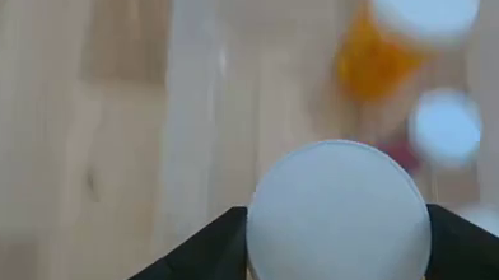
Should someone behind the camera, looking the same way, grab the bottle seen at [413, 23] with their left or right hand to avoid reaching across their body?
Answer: right
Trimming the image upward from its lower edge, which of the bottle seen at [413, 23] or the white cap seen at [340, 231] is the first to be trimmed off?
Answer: the white cap
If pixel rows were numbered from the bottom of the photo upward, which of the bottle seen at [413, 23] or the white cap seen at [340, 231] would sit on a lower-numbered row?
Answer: the white cap
